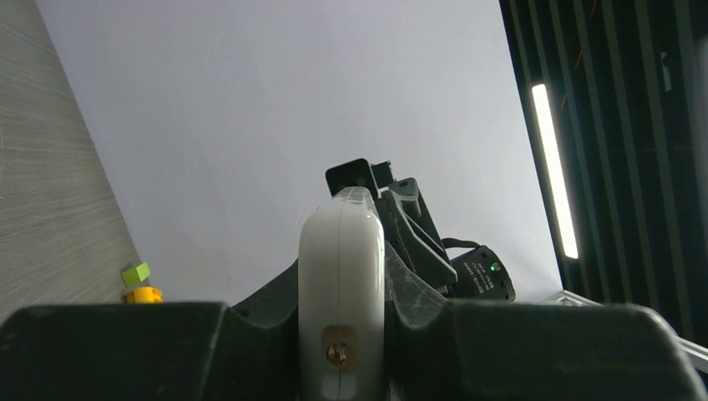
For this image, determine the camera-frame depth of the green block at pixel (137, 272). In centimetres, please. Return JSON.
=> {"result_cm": 59.5}
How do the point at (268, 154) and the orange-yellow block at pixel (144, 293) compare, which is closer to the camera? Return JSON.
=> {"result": "orange-yellow block at pixel (144, 293)"}
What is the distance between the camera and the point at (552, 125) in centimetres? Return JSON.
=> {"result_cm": 235.7}
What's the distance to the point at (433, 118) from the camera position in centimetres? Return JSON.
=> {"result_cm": 83.0}
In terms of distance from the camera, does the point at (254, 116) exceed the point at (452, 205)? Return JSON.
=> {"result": false}
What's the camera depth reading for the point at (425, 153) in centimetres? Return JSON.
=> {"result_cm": 83.4}
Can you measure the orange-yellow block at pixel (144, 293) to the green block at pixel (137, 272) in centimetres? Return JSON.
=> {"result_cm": 4.2}
